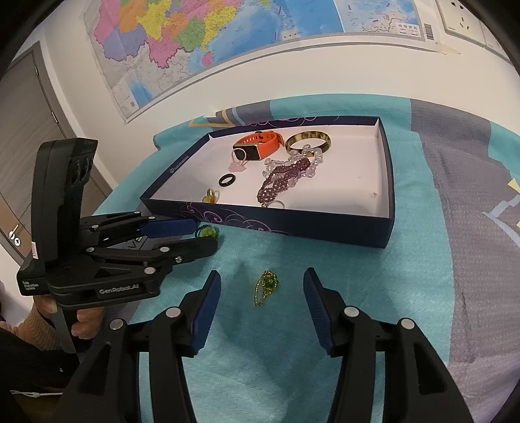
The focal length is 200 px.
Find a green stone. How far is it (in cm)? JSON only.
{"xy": [267, 284], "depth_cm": 13.6}
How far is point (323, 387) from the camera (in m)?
0.080
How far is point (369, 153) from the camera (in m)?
0.202
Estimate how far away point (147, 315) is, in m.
0.150
